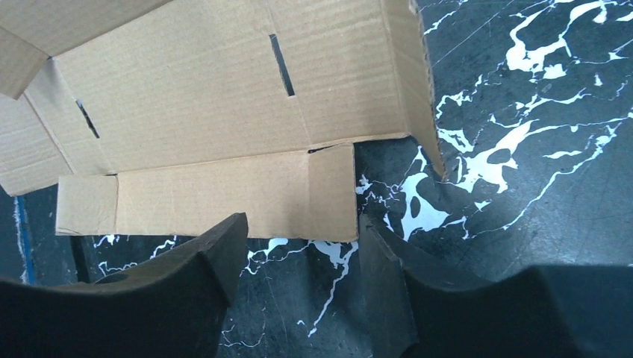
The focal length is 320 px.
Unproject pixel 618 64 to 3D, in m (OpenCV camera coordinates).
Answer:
(0.120, -0.047, 0.128)

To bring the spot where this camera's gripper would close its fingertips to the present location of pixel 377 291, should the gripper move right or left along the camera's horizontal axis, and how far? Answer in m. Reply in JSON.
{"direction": "right", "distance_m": 0.027}

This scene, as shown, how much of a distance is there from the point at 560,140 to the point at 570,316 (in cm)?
13.1

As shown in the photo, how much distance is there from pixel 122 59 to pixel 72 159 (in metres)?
0.11

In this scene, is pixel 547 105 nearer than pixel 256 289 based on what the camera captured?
Yes

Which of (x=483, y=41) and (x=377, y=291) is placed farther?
(x=483, y=41)

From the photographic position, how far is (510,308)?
40 millimetres

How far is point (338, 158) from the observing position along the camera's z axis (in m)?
0.17

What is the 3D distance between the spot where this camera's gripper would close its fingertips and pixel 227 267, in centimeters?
4.3

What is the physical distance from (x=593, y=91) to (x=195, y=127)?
20.2cm

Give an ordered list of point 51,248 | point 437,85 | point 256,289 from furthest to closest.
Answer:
point 51,248, point 256,289, point 437,85

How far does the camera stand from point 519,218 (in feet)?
0.45

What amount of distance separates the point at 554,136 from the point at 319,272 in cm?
12.5

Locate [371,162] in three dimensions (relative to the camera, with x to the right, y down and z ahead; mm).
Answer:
(28, -10, 168)

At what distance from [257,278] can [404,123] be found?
0.395ft

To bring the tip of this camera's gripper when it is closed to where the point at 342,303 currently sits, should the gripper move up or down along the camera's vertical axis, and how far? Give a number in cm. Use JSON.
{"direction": "down", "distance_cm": 4.5}

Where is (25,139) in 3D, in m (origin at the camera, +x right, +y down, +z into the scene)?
(-0.227, -0.033, 0.249)

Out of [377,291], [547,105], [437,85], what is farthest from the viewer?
[437,85]

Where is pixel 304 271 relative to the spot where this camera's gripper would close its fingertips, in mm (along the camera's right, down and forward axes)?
(1, 32, 29)

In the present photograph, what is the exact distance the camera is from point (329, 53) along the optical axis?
0.15m

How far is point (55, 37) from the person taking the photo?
19.8 centimetres

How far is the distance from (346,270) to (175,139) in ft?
0.45

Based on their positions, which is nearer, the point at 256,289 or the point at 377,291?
the point at 377,291

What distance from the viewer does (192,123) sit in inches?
7.89

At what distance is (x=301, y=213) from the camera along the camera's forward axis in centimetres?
18.1

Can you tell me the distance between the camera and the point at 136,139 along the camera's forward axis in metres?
0.22

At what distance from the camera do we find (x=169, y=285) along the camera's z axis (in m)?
0.07
